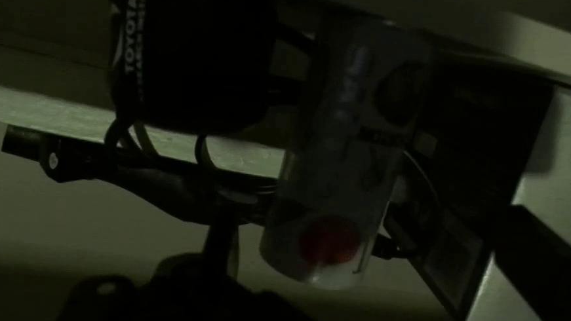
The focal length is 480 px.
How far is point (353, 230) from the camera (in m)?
0.16
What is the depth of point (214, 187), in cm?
35.3
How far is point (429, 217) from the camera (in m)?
0.25
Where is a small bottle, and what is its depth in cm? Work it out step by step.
Pixel: (368, 74)
Opposite edges: (310, 284), (383, 22)
Span in pixels = √((383 − 310)² + (284 − 22)²) = 272 px
Physical span ≈ 8.7 cm
Depth = focal length × physical span / span in pixels = 480 × 8.7 / 272 = 15.4 cm
